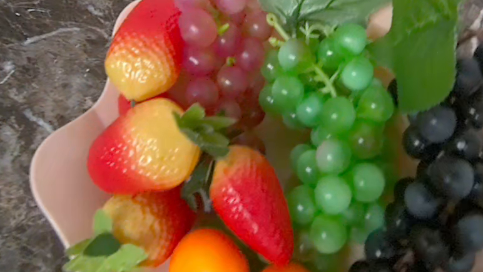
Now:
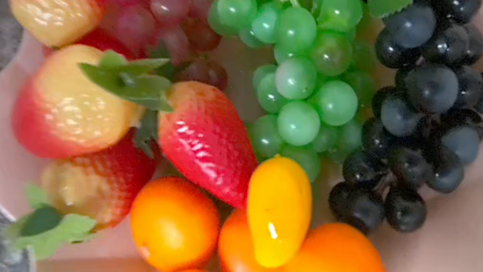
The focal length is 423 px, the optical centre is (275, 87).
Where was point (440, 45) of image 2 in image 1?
[459, 143]
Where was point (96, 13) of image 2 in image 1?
[173, 78]
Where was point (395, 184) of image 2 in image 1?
[412, 265]
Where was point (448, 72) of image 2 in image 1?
[466, 165]
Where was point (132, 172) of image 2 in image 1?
[178, 219]
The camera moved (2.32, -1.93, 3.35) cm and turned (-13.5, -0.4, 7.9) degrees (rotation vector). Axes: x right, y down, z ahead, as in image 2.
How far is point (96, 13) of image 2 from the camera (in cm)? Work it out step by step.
Match in image 1: (173, 78)
Lens distortion: small
Corrected for the turn = (173, 78) rotated by (13.5, 0.4, -7.9) degrees = (166, -9)
Shift in x = 166 - 96 = 70 px
Pixels from centre = 166 - 275 = -109 px
Depth = (focal length · move right - pixels from centre · move ahead) / shift = (423 · 2.32 - (-109) · 3.35) / 70 = (981.36 - (-365.15)) / 70 = 1346.51 / 70 = 19.2 cm
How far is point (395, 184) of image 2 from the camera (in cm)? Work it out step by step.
Match in image 1: (412, 265)
Lens distortion: small, but non-square pixels can throw off triangulation
Estimated depth ≈ 18.6 cm
